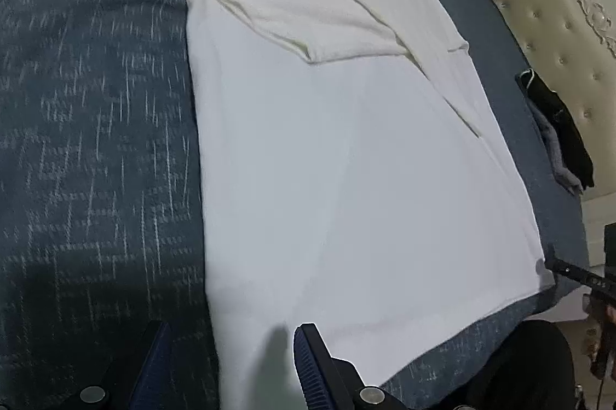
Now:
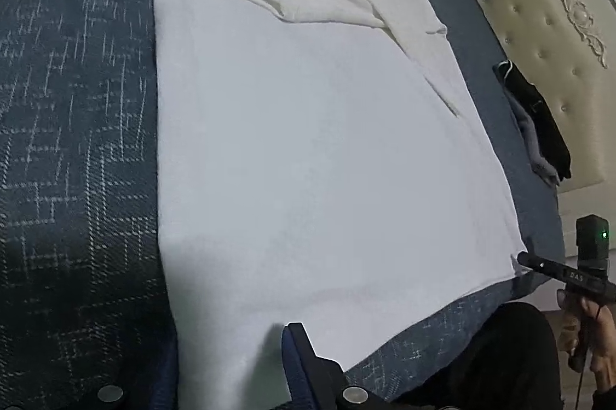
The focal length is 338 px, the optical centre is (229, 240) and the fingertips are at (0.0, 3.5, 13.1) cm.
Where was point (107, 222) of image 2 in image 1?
[161, 275]
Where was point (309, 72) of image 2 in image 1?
[336, 115]
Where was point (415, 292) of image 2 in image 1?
[432, 318]
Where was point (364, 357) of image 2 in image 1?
[384, 381]
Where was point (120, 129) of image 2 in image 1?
[169, 190]
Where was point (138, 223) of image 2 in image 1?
[188, 272]
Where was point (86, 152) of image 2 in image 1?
[140, 214]
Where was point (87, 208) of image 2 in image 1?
[145, 263]
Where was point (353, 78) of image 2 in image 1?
[378, 115]
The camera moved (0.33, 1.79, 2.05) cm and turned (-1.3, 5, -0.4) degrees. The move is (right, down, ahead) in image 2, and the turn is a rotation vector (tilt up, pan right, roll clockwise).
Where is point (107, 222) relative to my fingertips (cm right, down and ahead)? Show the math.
Match in image 1: (161, 275)
Lens distortion: small
With the camera's turn undone = (161, 275) rotated by (1.3, -5, 0.4) degrees = (130, 267)
Disparity in y = 267 − 222 = 45 px
Pixels from centre = 267 − 240 = 27 px
Depth = (focal length × move down − pixels from centre × move ahead) / disparity = (338 × 1.79 − 27 × 2.05) / 45 = (605.02 − 55.35) / 45 = 549.67 / 45 = 12.2 cm
Right of the camera ≈ -4.6 cm
Down from the camera ≈ -0.7 cm
From the fingertips = (right, down, depth) − fingertips = (-4.6, -0.7, 12.2) − (0.0, 3.5, 13.1) = (-4.6, -4.2, -0.9) cm
Between the fingers? no
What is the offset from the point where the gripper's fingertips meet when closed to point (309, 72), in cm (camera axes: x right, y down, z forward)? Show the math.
Match in image 1: (336, 115)
Lens distortion: too large to triangulate
Depth by eye ≈ 18.7 cm
Right of the camera ≈ 5.0 cm
Down from the camera ≈ -10.5 cm
From the fingertips = (right, down, depth) − fingertips = (5.0, -10.5, 18.7) − (0.0, 3.5, 13.1) = (5.0, -14.0, 5.6) cm
Between the fingers? no
